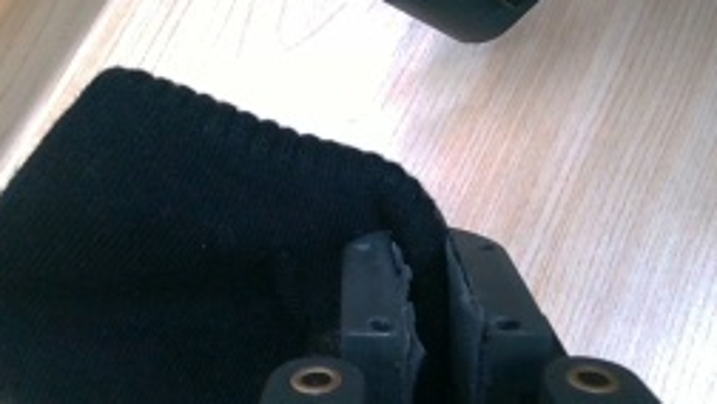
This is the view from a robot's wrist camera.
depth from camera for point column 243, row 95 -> ~157 mm
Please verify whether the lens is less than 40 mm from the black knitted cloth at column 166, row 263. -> No
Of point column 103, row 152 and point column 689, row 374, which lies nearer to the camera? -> Point column 103, row 152
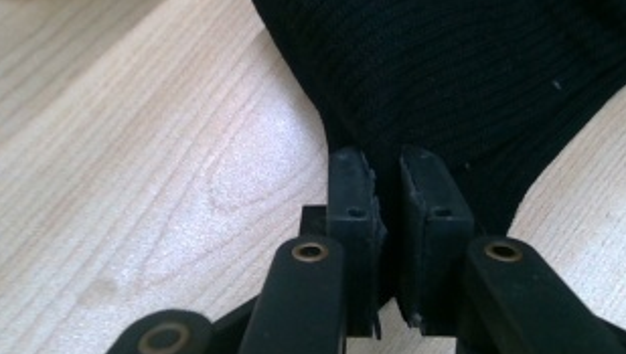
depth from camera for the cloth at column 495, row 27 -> ~112 mm
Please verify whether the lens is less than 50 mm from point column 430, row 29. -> No
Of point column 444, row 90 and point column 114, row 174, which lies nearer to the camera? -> Point column 444, row 90
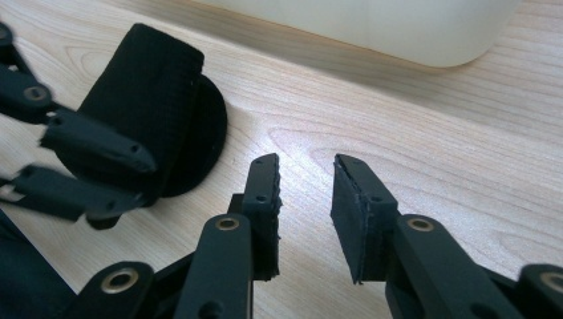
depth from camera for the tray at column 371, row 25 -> ~149 mm
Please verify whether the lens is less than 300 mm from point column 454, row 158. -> Yes
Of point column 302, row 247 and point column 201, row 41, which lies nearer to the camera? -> Point column 302, row 247
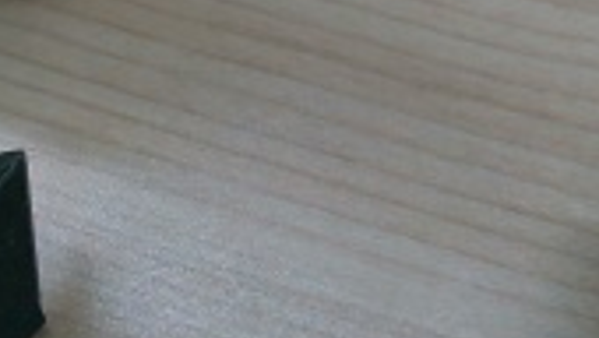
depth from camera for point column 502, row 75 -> ~121 mm
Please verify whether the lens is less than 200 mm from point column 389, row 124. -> Yes
